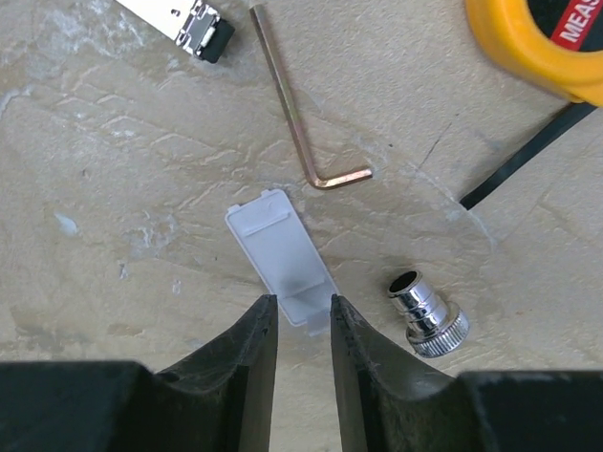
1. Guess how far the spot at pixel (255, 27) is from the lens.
0.126 m
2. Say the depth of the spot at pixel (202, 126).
0.139 m
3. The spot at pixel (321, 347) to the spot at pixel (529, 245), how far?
0.093 m
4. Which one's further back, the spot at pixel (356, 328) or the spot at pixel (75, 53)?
The spot at pixel (75, 53)
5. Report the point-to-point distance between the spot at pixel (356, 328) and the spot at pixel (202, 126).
0.083 m
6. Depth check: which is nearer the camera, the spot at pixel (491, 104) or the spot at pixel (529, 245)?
The spot at pixel (491, 104)
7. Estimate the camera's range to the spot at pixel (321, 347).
0.177 m
